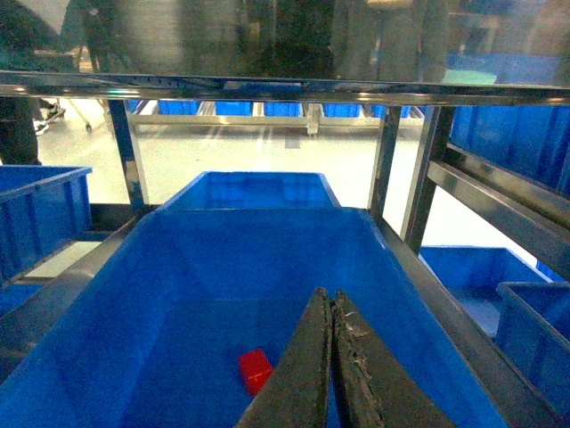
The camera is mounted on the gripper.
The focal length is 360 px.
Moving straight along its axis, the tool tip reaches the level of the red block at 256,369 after 20.6 centimetres.
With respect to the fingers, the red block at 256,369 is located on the left.
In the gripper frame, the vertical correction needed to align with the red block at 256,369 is 29.8 centimetres down.
